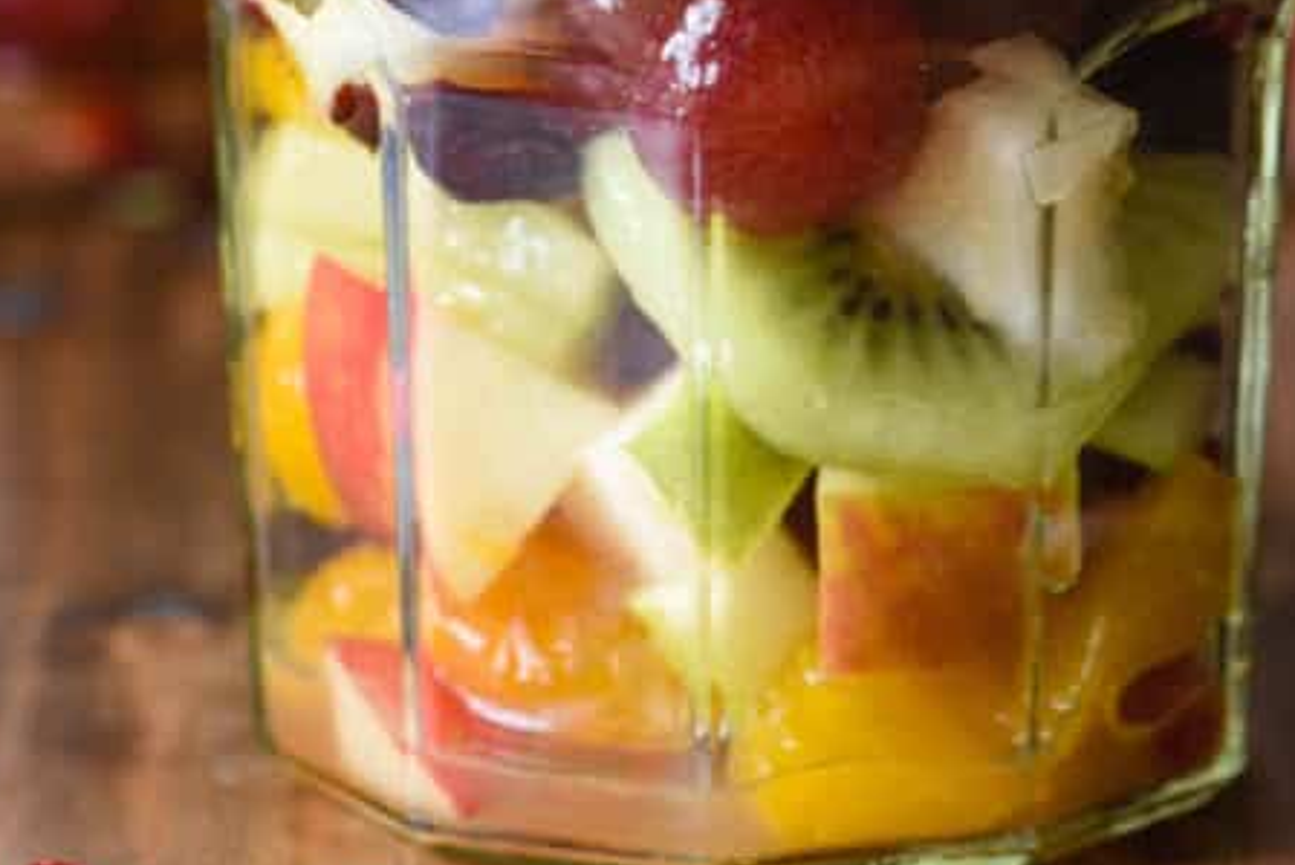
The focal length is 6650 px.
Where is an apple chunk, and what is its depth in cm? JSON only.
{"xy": [489, 446], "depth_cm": 47.3}
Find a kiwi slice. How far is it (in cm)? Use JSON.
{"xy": [900, 322], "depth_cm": 46.6}
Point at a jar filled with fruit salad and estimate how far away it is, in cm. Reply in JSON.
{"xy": [758, 62], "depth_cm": 45.5}
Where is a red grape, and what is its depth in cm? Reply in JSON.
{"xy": [776, 76], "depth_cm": 45.4}
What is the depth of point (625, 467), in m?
0.468
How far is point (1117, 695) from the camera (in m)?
0.485
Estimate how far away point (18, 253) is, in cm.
61.9
